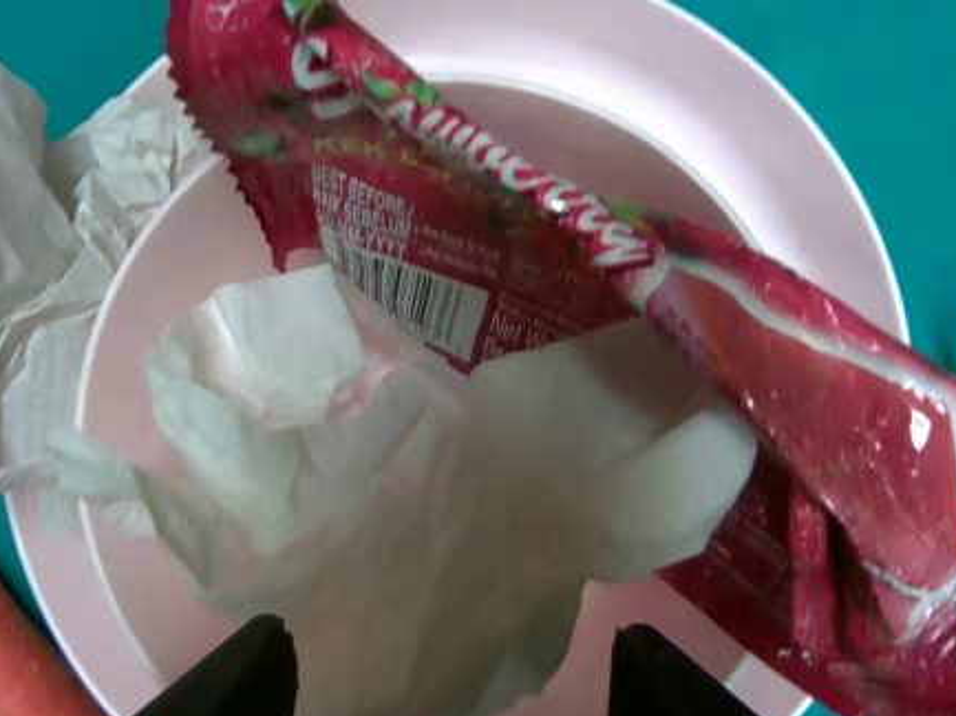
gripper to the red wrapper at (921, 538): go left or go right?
It's right for the red wrapper at (921, 538).
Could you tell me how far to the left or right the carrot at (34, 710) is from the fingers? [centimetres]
That's 9.0 cm left.
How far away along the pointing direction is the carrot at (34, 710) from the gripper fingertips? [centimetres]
3.8 cm in the pointing direction.
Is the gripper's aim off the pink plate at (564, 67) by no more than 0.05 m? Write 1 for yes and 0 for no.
0
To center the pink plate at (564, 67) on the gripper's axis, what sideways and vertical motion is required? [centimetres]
Go 2.4 cm right and 6.9 cm up.
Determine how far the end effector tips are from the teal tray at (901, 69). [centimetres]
16.0 cm, roughly.
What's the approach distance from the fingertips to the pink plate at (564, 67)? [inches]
Around 3.8 in to go.
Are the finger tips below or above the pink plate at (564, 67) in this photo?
In the photo, the finger tips are below the pink plate at (564, 67).
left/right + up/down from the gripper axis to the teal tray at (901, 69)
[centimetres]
You'd move 10.0 cm right and 6.9 cm up.
